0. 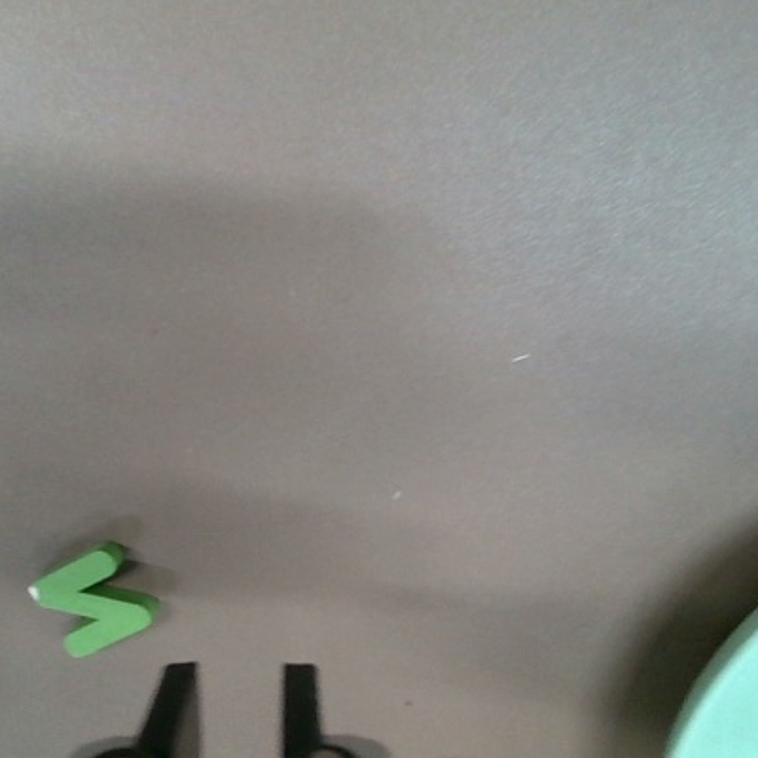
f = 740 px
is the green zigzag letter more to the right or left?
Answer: left
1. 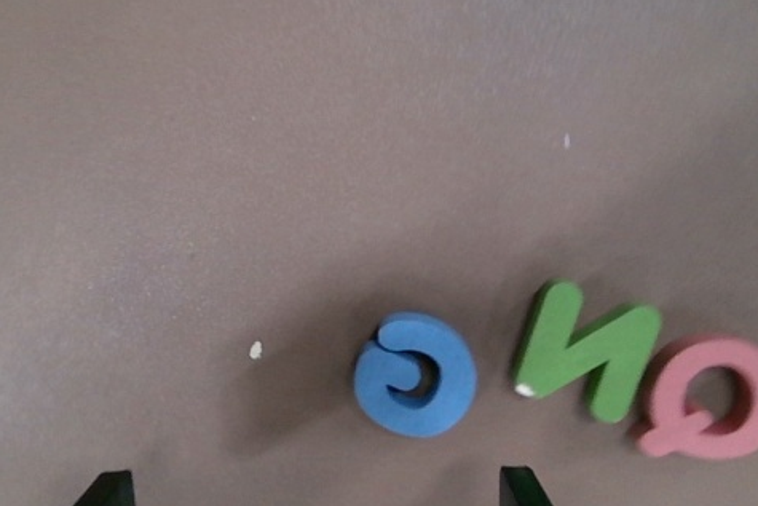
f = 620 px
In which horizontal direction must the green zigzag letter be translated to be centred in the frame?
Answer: left
